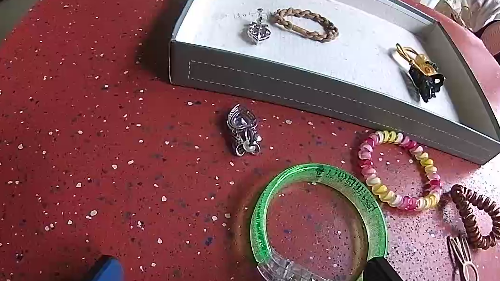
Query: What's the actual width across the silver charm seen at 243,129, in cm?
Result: 1.7 cm
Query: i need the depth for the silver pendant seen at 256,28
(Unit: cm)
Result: 21.3 cm
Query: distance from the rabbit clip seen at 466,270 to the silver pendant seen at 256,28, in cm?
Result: 24.3 cm
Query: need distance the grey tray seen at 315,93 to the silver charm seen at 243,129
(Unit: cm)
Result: 5.2 cm
